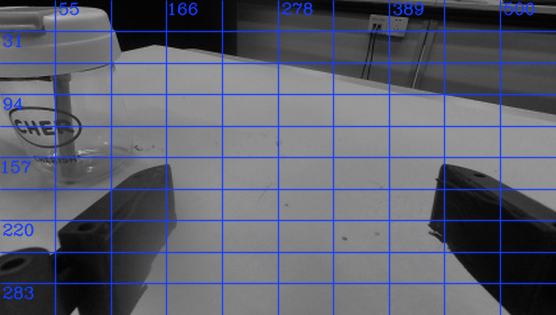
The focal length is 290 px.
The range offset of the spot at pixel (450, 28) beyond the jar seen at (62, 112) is 106.6 centimeters.
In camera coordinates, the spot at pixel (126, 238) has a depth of 6.1 centimeters.
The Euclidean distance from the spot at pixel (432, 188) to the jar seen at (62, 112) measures 27.4 centimeters.
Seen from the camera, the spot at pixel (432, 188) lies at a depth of 22.6 centimeters.
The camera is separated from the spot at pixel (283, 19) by 152.5 centimeters.
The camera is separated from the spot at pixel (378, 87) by 49.2 centimeters.
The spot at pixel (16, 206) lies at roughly 19.2 centimeters from the camera.
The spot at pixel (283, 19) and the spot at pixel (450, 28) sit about 79.9 centimeters from each other.
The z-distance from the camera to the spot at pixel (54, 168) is 20.8 centimeters.
